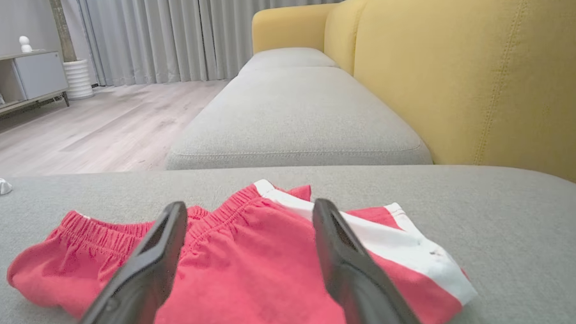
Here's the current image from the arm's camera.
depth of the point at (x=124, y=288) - 6.8 centimetres
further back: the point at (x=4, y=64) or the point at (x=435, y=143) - the point at (x=4, y=64)
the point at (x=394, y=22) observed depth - 101.5 centimetres
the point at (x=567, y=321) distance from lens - 21.9 centimetres
